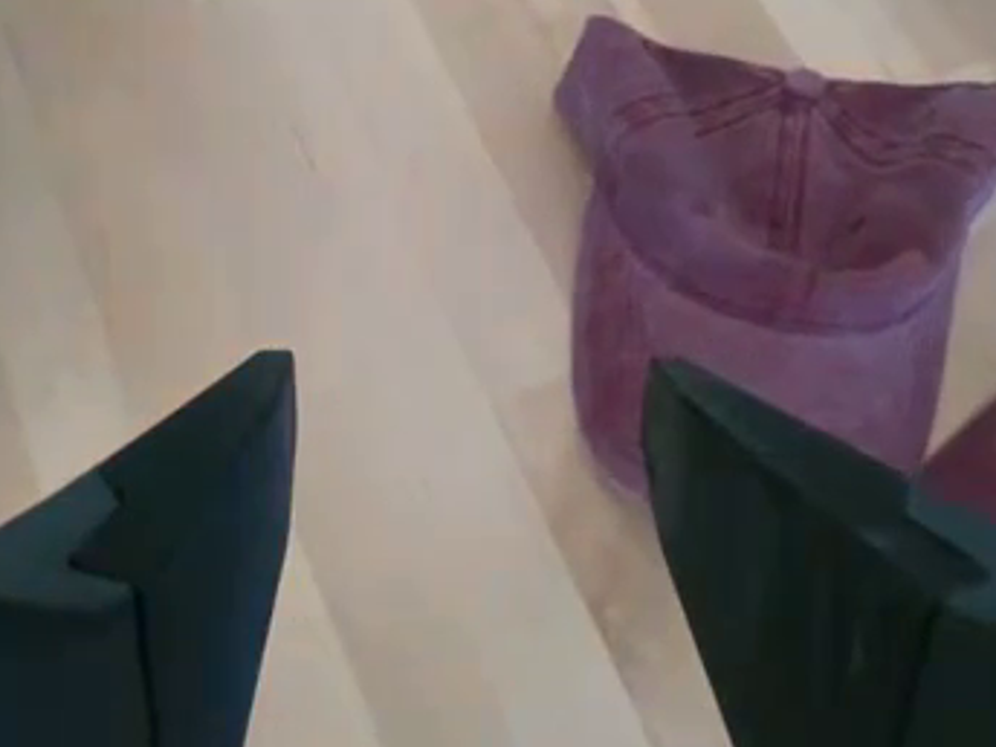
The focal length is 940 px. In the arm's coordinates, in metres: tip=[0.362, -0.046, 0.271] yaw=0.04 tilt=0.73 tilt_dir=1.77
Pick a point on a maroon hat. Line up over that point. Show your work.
Maroon hat: at (780, 244)
Spot straight below the gripper: (506, 549)
Gap right in the picture ≈ 0.108 m
Gap up in the picture ≈ 0.109 m
Picture right, in the arm's axes = (cos(yaw), sin(yaw)) = (cos(0.04), sin(0.04)) = (0.999, 0.040)
Picture up, in the arm's axes = (-sin(yaw), cos(yaw)) = (-0.040, 0.999)
Move = gap right × picture right + gap up × picture up = 0.108 × (0.999, 0.040) + 0.109 × (-0.040, 0.999) = (0.104, 0.113) m
Target = tip + move = (0.362, -0.046) + (0.104, 0.113) = (0.466, 0.067) m
Distance to move = √(0.104² + 0.113²) = 0.154 m
Lined up before the move (within 0.02 m)? 0.154 ≥ 0.02, so no
